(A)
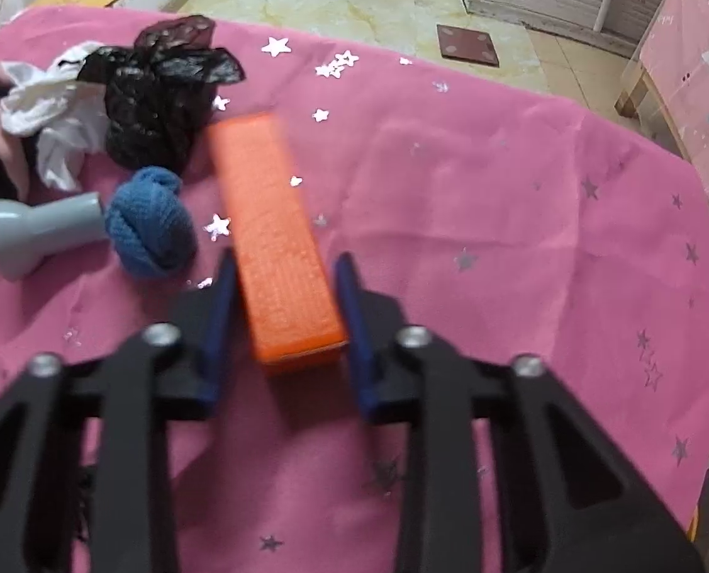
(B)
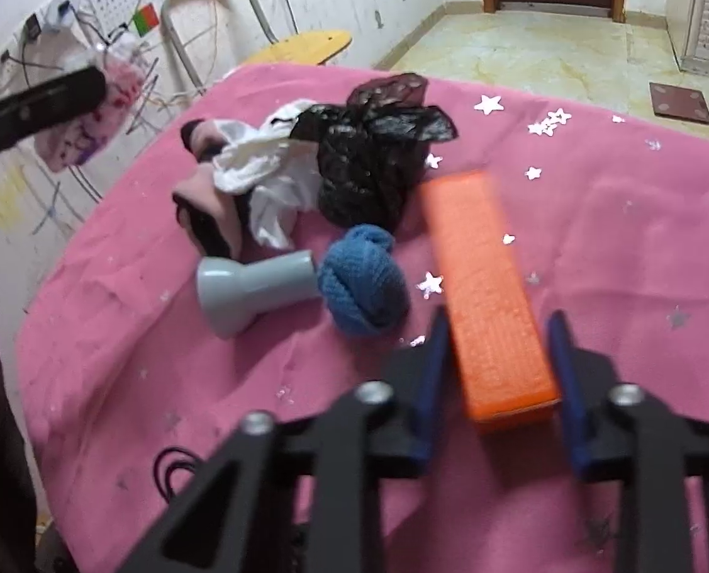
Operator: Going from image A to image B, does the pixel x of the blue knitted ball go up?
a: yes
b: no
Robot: a
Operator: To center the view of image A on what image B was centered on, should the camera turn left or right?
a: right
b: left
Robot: b
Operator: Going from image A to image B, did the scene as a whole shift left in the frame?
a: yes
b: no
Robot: b
